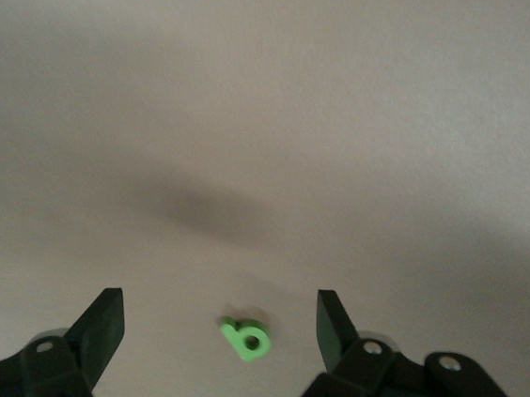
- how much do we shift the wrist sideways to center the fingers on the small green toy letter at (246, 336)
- right 1.3 centimetres
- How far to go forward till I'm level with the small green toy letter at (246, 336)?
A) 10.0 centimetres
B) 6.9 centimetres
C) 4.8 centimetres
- B
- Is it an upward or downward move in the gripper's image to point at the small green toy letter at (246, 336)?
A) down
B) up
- A
